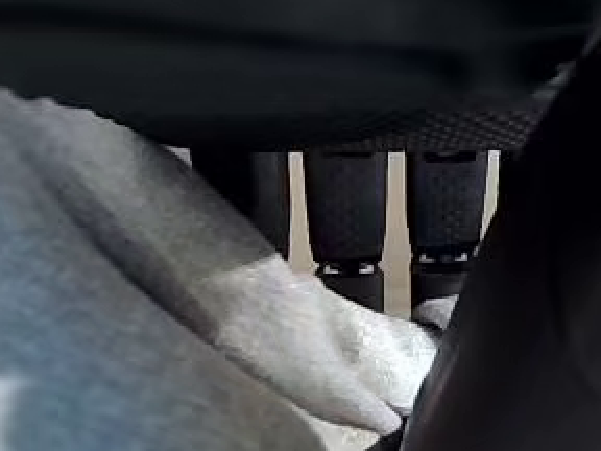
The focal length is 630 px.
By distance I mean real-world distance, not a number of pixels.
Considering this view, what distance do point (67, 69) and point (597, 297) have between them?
6.9 centimetres

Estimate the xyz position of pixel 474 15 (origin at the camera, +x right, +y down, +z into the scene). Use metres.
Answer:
(0.018, -0.021, 0.062)

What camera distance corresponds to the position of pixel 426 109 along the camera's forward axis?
83 mm

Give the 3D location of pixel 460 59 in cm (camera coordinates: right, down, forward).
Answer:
(1.8, -1.9, 7.1)

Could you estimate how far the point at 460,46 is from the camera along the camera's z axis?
0.068 meters

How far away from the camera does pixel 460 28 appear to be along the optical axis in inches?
2.52

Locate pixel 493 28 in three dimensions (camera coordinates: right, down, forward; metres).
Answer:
(0.020, -0.021, 0.065)

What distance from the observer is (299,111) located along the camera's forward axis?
0.279 feet

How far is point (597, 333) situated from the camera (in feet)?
0.222

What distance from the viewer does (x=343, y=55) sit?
0.233 ft

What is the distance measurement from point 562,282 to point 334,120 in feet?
0.125

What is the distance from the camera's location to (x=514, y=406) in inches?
3.15

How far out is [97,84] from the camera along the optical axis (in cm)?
8.7

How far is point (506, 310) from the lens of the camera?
0.078 meters

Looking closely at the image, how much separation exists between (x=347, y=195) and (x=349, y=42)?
72 mm
